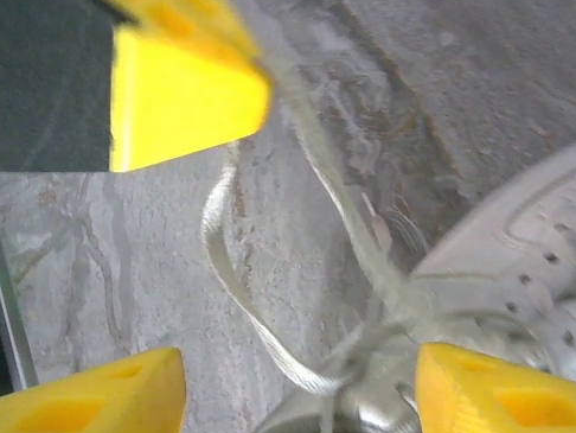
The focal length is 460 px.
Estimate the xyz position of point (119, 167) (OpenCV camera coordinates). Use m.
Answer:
(-0.039, -0.011, 0.107)

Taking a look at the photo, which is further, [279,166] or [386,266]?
[279,166]

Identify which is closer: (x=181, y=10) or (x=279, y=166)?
(x=181, y=10)

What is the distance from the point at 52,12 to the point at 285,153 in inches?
8.88

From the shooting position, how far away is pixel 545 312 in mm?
159

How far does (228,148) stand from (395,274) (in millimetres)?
146

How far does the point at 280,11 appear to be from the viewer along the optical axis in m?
0.35

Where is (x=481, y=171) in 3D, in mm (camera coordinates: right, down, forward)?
(109, -25, 257)

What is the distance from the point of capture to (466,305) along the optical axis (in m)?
0.18

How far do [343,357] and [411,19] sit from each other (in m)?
0.23

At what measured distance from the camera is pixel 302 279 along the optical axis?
0.28 metres

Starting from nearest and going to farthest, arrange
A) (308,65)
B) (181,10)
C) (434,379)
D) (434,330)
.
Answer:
(434,379), (181,10), (434,330), (308,65)

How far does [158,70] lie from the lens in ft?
0.31

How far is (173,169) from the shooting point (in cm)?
34.3

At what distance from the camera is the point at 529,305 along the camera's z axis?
164 millimetres

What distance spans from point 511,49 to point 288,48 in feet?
0.50

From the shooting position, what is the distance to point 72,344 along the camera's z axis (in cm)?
33.2

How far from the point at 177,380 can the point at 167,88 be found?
0.196ft

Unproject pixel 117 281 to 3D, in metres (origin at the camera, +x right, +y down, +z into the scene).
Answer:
(-0.121, 0.046, 0.332)

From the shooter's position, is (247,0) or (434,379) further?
(247,0)

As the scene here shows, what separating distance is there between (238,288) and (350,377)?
0.14m

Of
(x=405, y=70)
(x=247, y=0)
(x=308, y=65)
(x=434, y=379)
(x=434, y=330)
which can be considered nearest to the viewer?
(x=434, y=379)

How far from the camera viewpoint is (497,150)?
0.842ft
